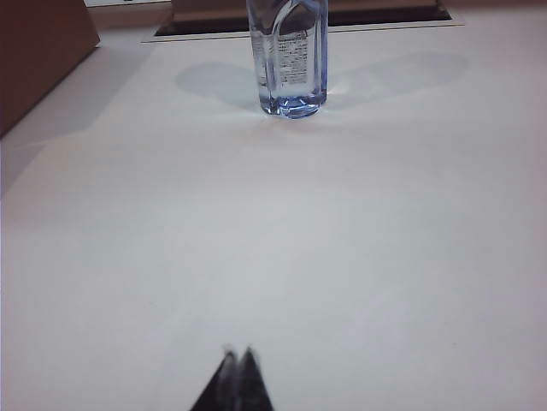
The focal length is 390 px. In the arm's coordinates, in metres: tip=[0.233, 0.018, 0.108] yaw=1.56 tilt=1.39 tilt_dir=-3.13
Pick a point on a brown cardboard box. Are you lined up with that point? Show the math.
Brown cardboard box: pixel (46, 34)
Where the gripper would land if lowered straight down: below the picture
Gap right in the picture ~ -0.248 m
Gap up in the picture ~ 0.371 m
Picture right, in the arm's axes = (cos(yaw), sin(yaw)) = (cos(1.56), sin(1.56)) = (0.011, 1.000)
Picture up, in the arm's axes = (-sin(yaw), cos(yaw)) = (-1.000, 0.011)
Move = gap right * picture right + gap up * picture up = -0.248 * (0.011, 1.000) + 0.371 * (-1.000, 0.011) = (-0.374, -0.244) m
Goal = tip + move = (0.233, 0.018) + (-0.374, -0.244) = (-0.141, -0.226) m
Distance to move = sqrt((-0.374)**2 + (-0.244)**2) = 0.447 m
Lined up (within 0.02 m)? 0.447 >= 0.02, so no
